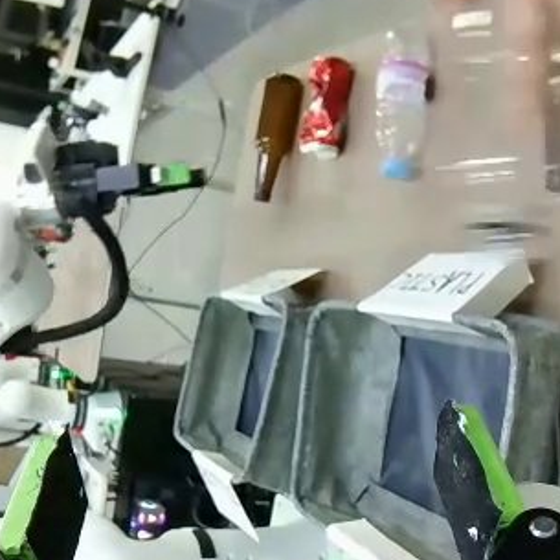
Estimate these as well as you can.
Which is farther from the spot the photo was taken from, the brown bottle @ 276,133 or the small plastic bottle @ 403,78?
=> the brown bottle
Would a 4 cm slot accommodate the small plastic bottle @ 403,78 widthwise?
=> no
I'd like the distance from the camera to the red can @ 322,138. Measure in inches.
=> 32.9 in
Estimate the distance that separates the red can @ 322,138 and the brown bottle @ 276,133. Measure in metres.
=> 0.157 m
